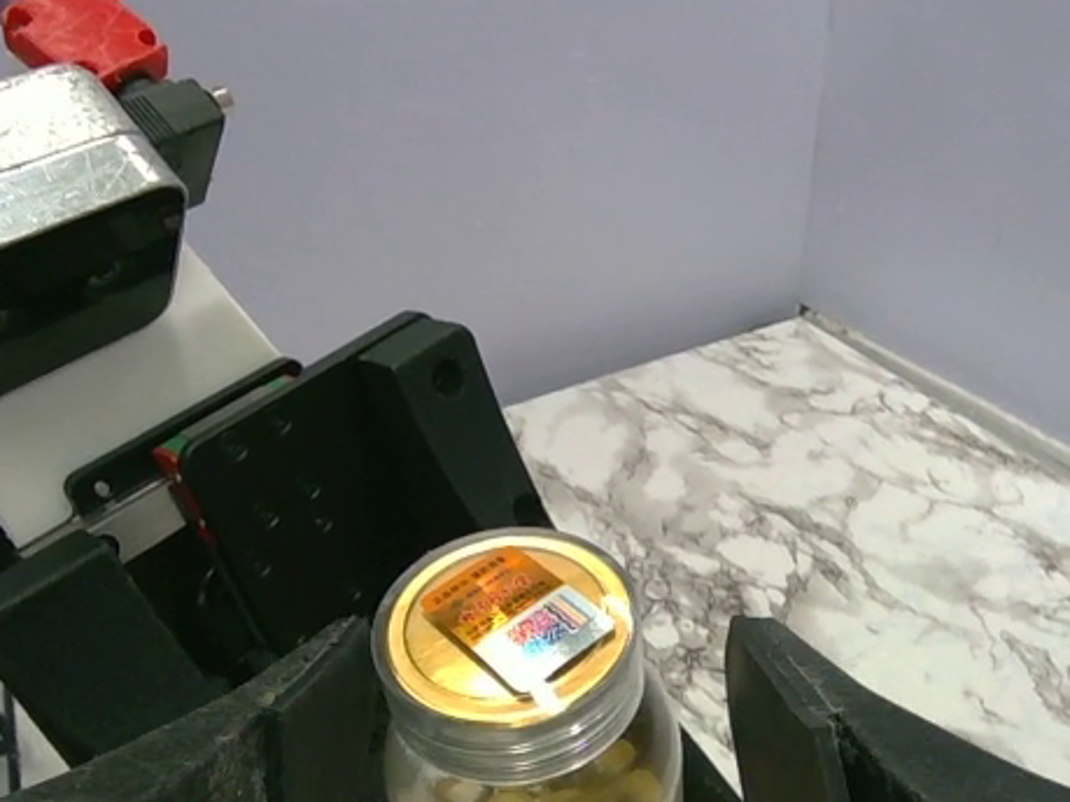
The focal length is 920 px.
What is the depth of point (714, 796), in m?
0.182
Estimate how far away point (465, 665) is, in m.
0.128
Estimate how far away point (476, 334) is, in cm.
77.1
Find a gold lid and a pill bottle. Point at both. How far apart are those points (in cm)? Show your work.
Gold lid: pixel (439, 670), depth ≈ 12.8 cm
Pill bottle: pixel (532, 751), depth ≈ 12.5 cm
Gap in the image plane ≈ 1.7 cm
Depth gap = 12.8 - 12.5 = 0.3 cm
Distance = √(gap in the image plane² + depth gap²) = √(1.7² + 0.3²) = 1.7 cm
